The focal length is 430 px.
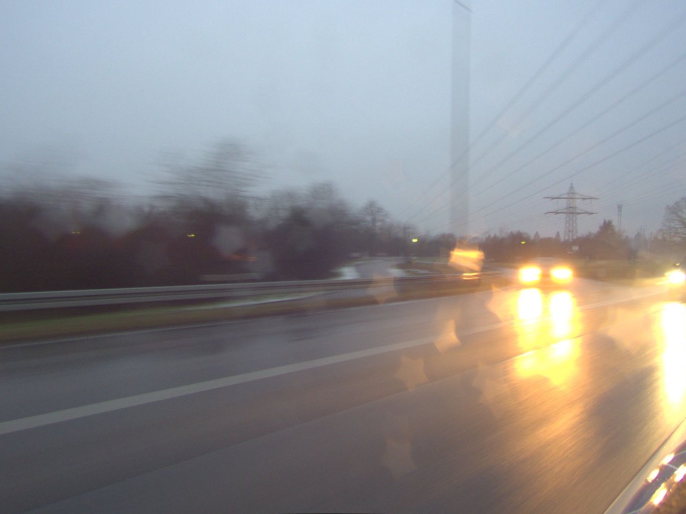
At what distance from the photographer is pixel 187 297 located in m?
9.79

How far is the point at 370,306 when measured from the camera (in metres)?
12.2

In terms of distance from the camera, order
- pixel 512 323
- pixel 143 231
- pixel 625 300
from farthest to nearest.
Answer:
pixel 143 231
pixel 625 300
pixel 512 323

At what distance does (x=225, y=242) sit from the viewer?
21.8 meters

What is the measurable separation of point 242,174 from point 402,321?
2002 cm

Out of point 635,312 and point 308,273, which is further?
point 308,273

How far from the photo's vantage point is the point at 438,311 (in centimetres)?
1114

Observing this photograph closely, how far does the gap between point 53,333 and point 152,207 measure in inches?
669

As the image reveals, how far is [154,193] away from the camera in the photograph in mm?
23761

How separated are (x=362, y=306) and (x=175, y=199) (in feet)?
62.6

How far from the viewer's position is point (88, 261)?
1615 centimetres

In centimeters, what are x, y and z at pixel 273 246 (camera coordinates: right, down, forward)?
(-393, -60, 2390)

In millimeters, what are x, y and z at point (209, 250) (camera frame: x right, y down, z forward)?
(-7014, -335, 22083)

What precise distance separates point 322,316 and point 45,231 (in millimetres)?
13049

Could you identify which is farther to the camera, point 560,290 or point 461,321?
point 560,290

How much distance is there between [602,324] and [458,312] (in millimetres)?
3132

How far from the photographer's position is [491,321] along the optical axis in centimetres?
941

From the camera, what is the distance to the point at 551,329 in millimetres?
8666

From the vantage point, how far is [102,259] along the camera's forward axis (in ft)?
52.6

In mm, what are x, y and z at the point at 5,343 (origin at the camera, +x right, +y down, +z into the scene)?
(-5560, 1373, 6890)

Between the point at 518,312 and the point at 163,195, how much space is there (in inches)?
883

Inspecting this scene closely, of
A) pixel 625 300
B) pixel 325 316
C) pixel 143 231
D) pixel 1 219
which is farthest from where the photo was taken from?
pixel 143 231

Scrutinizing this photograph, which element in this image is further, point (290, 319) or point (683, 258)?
point (683, 258)
